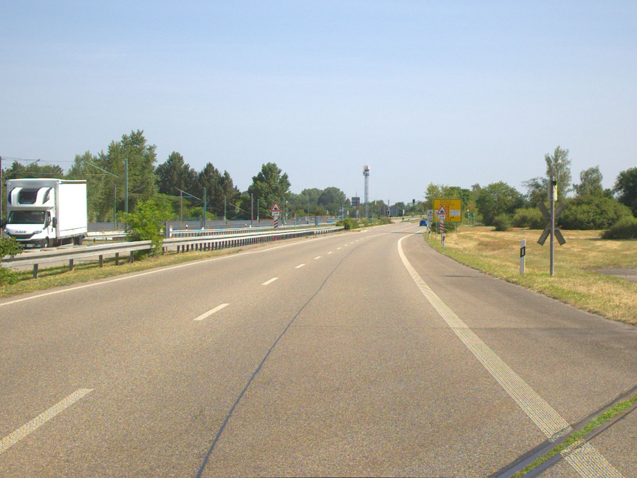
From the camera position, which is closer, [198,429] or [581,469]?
[581,469]

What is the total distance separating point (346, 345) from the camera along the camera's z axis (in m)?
14.9

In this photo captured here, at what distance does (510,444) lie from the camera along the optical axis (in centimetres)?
870

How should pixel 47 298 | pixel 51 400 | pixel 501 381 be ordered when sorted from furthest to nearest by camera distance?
pixel 47 298 → pixel 501 381 → pixel 51 400

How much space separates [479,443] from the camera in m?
8.63

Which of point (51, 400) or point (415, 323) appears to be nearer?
point (51, 400)

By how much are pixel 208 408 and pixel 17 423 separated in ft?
4.88

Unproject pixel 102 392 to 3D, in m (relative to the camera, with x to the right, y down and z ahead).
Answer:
(-1.73, 1.22, 10.97)

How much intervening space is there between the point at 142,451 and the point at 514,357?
6.18m

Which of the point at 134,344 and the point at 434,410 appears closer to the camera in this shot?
the point at 434,410

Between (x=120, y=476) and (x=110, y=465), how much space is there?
328 millimetres

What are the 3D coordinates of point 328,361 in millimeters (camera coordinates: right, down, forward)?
(96, 1178, 13236)

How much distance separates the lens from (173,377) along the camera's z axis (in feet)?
38.8

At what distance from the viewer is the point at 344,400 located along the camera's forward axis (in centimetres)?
1048

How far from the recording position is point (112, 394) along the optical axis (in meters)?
10.8

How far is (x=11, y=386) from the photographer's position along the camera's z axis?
445 inches

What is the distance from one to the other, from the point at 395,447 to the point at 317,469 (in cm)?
76

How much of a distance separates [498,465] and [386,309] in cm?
1254

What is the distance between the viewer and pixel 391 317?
18.7 m

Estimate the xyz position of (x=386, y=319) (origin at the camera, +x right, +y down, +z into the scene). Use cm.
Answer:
(92, 108, 1844)

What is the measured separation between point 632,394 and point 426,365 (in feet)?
8.05

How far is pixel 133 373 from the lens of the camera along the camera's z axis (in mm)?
12131

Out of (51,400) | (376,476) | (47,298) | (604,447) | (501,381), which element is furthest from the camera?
(47,298)
